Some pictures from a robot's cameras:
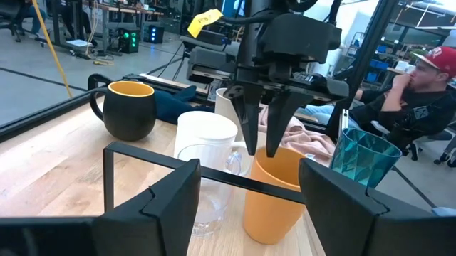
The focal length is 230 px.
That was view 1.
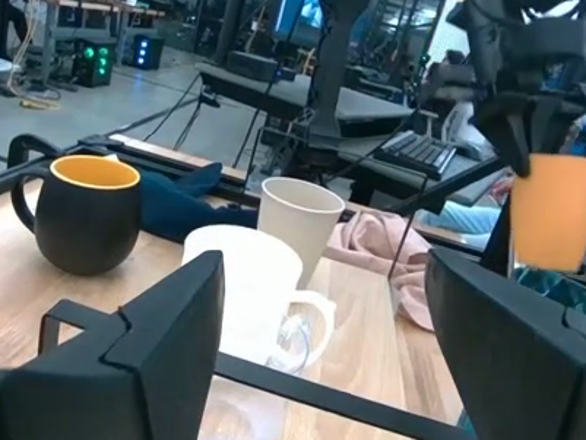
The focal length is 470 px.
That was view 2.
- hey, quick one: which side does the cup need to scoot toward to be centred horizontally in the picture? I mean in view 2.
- Right.
